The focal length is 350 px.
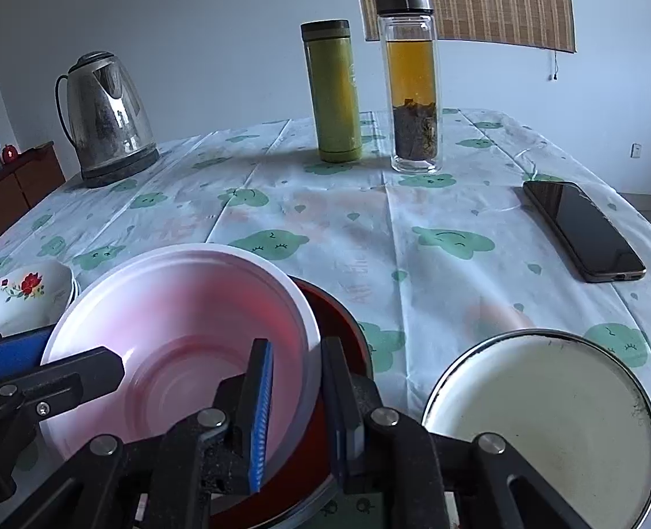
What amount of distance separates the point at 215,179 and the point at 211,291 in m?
0.321

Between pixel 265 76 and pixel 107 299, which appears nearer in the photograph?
pixel 107 299

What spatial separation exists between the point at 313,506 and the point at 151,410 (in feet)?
0.311

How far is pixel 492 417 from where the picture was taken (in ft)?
0.439

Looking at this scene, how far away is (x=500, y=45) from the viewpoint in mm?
1358

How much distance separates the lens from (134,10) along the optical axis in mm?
1299

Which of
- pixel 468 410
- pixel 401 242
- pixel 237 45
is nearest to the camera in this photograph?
pixel 468 410

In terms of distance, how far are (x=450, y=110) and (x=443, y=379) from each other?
650 mm

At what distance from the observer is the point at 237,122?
5.552ft

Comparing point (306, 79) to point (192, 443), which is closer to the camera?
point (192, 443)

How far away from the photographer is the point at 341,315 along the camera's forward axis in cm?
15.0

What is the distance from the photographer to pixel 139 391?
14.5cm

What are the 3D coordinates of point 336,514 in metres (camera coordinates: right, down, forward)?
(0.007, 0.107, 0.123)

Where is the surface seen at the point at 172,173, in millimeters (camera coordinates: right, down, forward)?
(-235, -141, 498)

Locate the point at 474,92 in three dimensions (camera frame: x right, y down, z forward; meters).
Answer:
(0.777, -0.860, 1.526)

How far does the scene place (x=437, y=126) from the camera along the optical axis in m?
0.370

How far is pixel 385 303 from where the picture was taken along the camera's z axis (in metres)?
0.226

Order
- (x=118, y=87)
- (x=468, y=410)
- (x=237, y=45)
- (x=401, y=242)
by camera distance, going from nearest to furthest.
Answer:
(x=468, y=410) < (x=401, y=242) < (x=118, y=87) < (x=237, y=45)

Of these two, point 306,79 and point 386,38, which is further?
point 306,79

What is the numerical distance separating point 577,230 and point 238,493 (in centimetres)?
32.2

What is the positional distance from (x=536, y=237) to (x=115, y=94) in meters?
0.636

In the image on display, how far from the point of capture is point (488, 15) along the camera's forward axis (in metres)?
1.284

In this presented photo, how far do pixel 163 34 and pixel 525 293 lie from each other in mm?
1950
